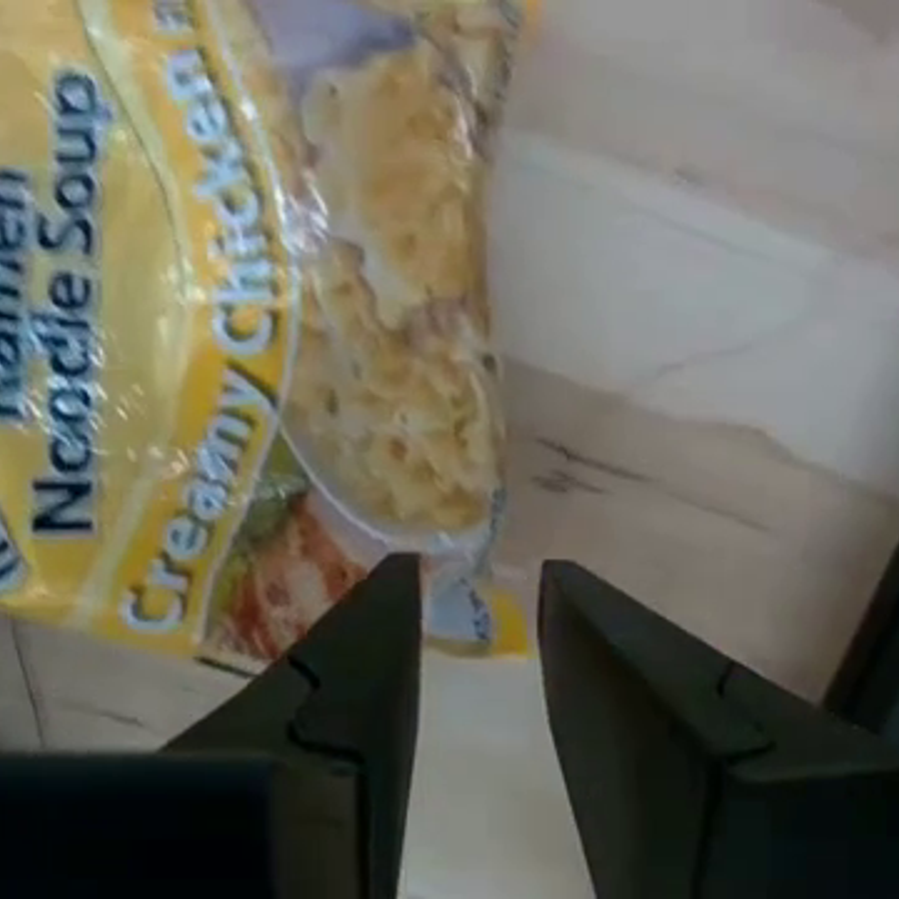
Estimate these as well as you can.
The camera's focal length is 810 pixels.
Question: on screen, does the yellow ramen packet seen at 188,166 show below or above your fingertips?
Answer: The yellow ramen packet seen at 188,166 appears above the fingertips in the picture.

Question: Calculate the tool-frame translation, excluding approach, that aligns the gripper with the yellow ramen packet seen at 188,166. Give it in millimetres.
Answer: Aligning the claw with the yellow ramen packet seen at 188,166 in gripper coordinates takes 44 millimetres to the left and 53 millimetres up.

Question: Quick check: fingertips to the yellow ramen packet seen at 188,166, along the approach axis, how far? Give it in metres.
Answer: Roughly 0.034 metres.

